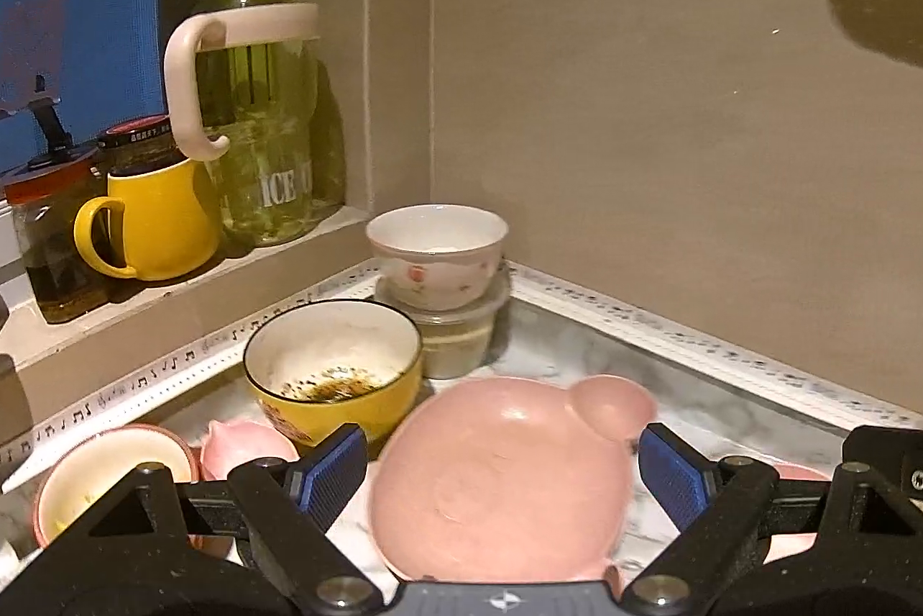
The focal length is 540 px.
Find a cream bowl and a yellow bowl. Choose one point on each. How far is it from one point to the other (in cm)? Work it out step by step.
Cream bowl: pixel (438, 254), depth ≈ 38.2 cm
Yellow bowl: pixel (323, 364), depth ≈ 42.2 cm
Difference across the image ≈ 13.2 cm
Depth difference = 42.2 - 38.2 = 4.0 cm
Distance = √(difference across the image² + depth difference²) = √(13.2² + 4.0²) = 13.8 cm
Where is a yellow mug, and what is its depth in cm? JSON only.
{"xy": [163, 214], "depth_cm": 31.5}
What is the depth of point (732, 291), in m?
0.373
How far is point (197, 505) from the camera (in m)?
0.086
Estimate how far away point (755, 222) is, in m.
0.342
